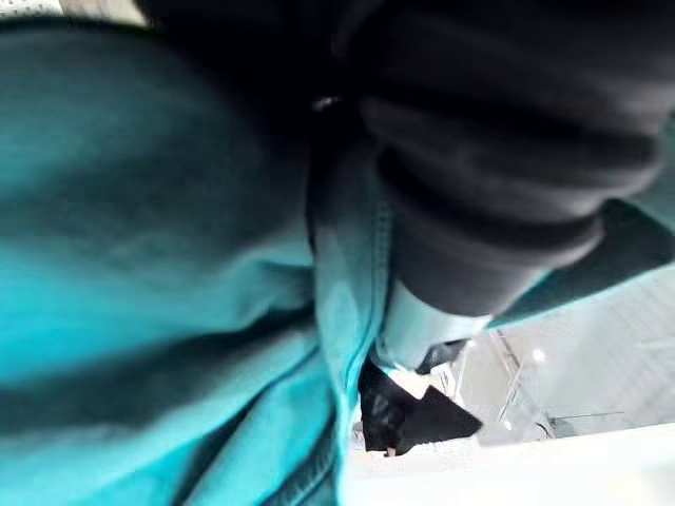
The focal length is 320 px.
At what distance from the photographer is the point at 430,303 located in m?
0.079

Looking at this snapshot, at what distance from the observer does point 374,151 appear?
0.075 meters

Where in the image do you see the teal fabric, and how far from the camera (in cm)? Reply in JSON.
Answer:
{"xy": [158, 264], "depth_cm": 8.2}

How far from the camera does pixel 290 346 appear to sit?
96mm

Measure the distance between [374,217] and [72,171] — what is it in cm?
7.0

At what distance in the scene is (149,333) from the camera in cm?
8.9

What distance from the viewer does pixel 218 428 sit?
0.334ft

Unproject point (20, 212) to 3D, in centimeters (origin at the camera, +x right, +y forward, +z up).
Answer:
(-7.4, 7.3, 1.1)

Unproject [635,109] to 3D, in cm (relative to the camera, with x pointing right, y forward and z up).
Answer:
(3.9, 4.3, 2.1)

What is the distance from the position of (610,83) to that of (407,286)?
0.052m

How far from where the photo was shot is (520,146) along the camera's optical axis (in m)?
0.048

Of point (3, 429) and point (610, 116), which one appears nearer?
point (610, 116)

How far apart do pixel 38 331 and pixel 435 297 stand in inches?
3.88

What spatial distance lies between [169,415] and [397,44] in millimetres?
104

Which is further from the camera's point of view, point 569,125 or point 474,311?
point 474,311

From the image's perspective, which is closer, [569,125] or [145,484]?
[569,125]

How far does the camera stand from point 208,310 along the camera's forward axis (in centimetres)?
9.0

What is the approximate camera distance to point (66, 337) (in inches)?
3.26
